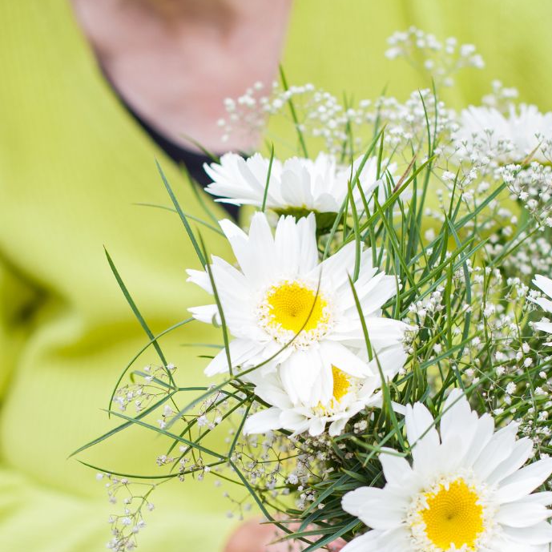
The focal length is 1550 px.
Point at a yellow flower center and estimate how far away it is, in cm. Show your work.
Pixel: (453, 516)
Edge pixels: (452, 482), (455, 548)
Size in pixels = sqrt((455 - 452)**2 + (548 - 482)**2) = 66 px
Physical size ~ 2.7 cm
Distance from the camera = focal length * physical size / size in pixels = 1550 * 2.7 / 66 = 63.4 cm
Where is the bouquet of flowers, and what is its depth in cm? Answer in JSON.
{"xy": [472, 361], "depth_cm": 66.6}
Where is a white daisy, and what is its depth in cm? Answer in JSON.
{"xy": [454, 518], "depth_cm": 62.7}
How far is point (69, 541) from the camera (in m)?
0.943
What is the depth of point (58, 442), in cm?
99.4
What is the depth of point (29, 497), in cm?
97.7
